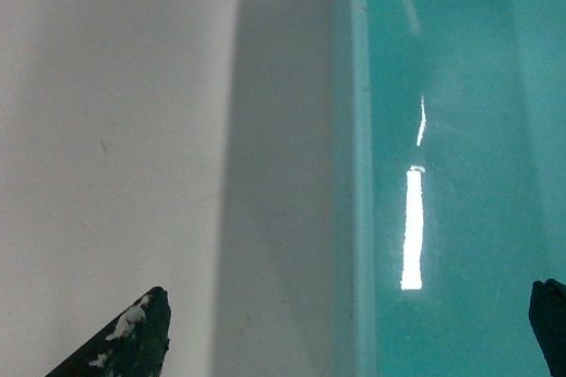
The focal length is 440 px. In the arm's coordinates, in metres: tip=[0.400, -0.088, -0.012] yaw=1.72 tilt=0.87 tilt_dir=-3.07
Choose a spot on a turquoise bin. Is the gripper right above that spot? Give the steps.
Turquoise bin: pixel (494, 50)
Spot straight below the gripper: (320, 325)
Offset right in the picture ≈ 0.091 m
Offset up in the picture ≈ 0.131 m
Picture right, in the arm's axes = (cos(yaw), sin(yaw)) = (cos(1.72), sin(1.72)) = (-0.149, 0.989)
Picture up, in the arm's axes = (-sin(yaw), cos(yaw)) = (-0.989, -0.149)
Move = offset right · picture right + offset up · picture up = 0.091 · (-0.149, 0.989) + 0.131 · (-0.989, -0.149) = (-0.143, 0.070) m
Goal = tip + move = (0.400, -0.088) + (-0.143, 0.070) = (0.257, -0.018) m
Length of the move = √((-0.143)² + 0.070²) = 0.159 m
Lined up (within 0.02 m)? 0.159 ≥ 0.02, so no
